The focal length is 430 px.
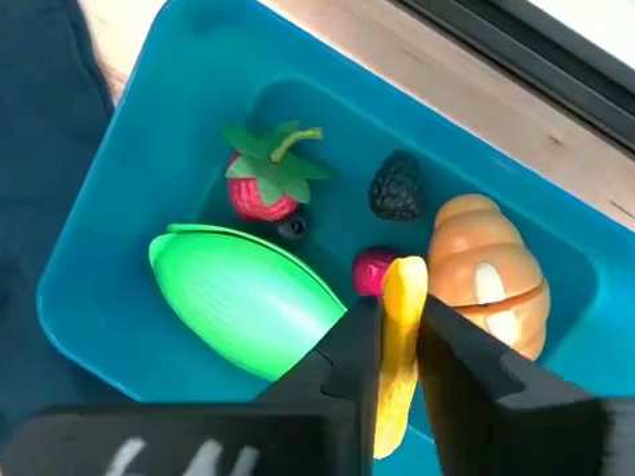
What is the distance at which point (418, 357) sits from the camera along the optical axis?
9.3 cm

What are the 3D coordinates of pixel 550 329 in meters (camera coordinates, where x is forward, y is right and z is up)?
(0.176, 0.101, -0.040)

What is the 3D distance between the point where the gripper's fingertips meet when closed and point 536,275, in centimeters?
7.0

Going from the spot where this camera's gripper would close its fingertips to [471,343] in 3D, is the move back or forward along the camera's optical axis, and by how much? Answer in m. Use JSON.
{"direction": "back", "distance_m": 0.034}

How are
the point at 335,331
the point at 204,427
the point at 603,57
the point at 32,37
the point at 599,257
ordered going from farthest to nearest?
the point at 32,37 > the point at 599,257 > the point at 603,57 > the point at 335,331 > the point at 204,427

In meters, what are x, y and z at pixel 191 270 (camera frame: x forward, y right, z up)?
(0.168, -0.047, -0.012)

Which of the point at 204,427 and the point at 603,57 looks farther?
the point at 603,57

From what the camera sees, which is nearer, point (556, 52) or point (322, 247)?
point (556, 52)

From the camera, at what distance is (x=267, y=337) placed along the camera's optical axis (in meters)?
0.161

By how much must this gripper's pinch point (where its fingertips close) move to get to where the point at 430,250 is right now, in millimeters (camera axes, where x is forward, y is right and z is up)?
(57, 23, 14)

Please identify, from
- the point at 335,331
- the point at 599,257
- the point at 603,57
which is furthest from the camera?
the point at 599,257

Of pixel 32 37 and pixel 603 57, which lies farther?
pixel 32 37

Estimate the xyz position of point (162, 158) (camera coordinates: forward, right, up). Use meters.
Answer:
(0.159, -0.055, 0.028)

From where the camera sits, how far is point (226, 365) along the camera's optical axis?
17.4cm

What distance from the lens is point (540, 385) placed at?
0.058 metres

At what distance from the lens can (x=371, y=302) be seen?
9.9 centimetres

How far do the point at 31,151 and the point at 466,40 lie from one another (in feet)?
0.654

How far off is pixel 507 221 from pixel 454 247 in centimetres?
2.3

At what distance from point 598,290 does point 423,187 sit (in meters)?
0.087

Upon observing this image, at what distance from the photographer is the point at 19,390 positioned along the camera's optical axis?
0.690 ft

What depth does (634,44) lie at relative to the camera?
0.480 ft

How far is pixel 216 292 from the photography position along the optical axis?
165mm

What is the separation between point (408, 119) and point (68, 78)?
0.510ft

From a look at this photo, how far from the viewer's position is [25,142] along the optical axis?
212 millimetres

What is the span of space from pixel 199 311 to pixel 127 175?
55 millimetres

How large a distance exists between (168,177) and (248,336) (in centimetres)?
6.7

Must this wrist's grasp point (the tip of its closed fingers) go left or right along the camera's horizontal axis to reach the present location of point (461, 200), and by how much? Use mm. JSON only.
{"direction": "right", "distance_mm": 35}
